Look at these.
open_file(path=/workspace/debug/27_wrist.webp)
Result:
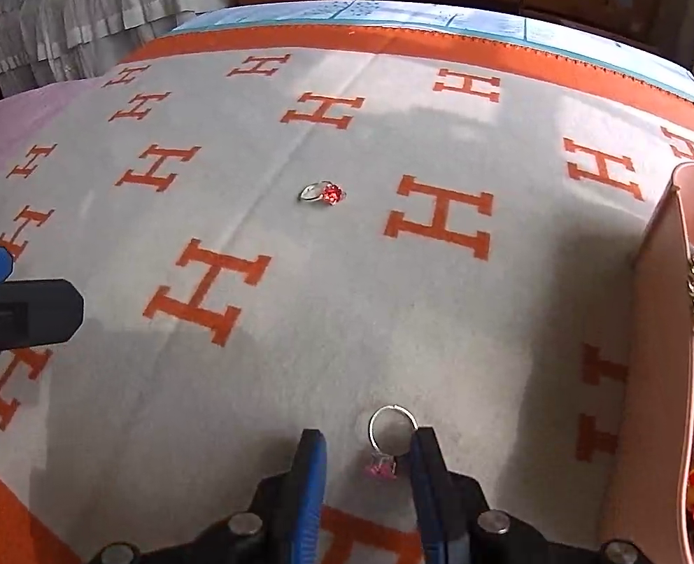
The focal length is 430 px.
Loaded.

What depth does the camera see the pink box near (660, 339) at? 109 millimeters.
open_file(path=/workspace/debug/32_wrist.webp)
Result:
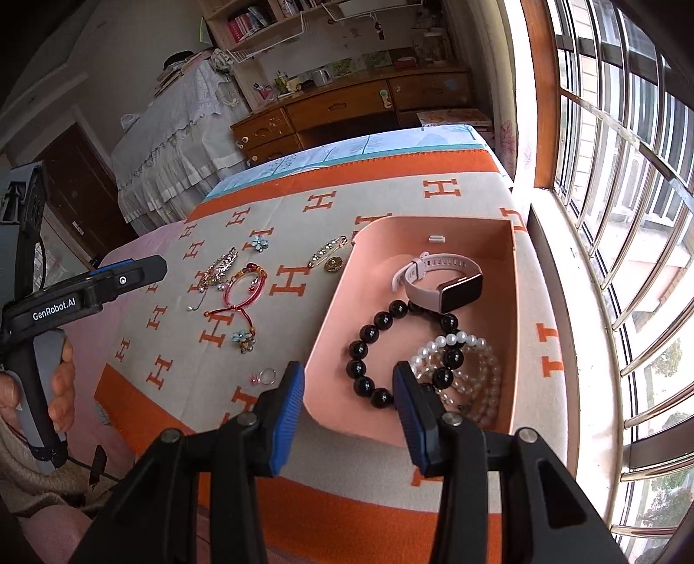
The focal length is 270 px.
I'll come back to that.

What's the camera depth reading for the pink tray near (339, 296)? 195 millimeters.
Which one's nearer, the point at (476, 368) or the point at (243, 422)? The point at (243, 422).
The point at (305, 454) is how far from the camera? 174 millimeters.
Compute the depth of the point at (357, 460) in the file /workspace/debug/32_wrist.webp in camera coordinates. 161 millimeters.
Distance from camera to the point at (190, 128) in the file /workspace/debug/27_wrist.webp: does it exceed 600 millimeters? No.
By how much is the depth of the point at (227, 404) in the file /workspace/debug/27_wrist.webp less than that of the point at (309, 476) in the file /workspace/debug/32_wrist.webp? 24 millimeters.
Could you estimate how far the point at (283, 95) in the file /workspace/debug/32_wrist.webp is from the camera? 1158 millimeters.
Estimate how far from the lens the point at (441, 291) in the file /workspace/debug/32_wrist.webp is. 175 millimeters.
